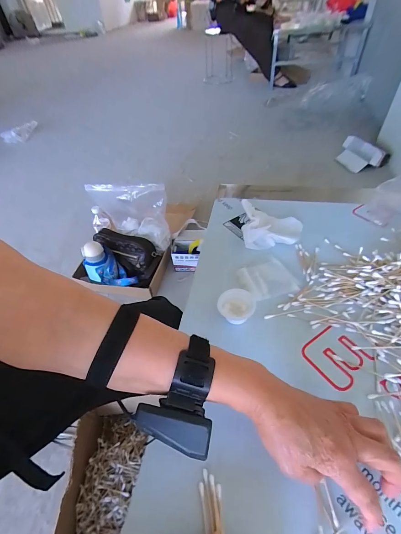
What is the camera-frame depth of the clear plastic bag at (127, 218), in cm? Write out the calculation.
Edge pixels: (85, 190), (165, 190)
Actual size across the line of sight ≈ 30.4 cm
Size in pixels = 165 - 85 = 80 px
Focal length ≈ 270 px
Depth = focal length * actual size / size in pixels = 270 * 30.4 / 80 = 102.6 cm
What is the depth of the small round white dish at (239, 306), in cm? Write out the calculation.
Edge pixels: (216, 306), (256, 306)
Actual size across the line of sight ≈ 5.9 cm
Size in pixels = 256 - 216 = 40 px
Depth = focal length * actual size / size in pixels = 270 * 5.9 / 40 = 39.8 cm
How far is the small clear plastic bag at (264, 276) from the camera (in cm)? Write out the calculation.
Edge pixels: (243, 288), (290, 272)
Actual size across the line of sight ≈ 8.4 cm
Size in pixels = sqrt((290 - 243)^2 + (288 - 272)^2) = 50 px
Depth = focal length * actual size / size in pixels = 270 * 8.4 / 50 = 45.4 cm
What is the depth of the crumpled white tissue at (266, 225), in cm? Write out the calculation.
Edge pixels: (241, 227), (302, 227)
Actual size across the line of sight ≈ 11.9 cm
Size in pixels = 302 - 241 = 61 px
Depth = focal length * actual size / size in pixels = 270 * 11.9 / 61 = 52.7 cm
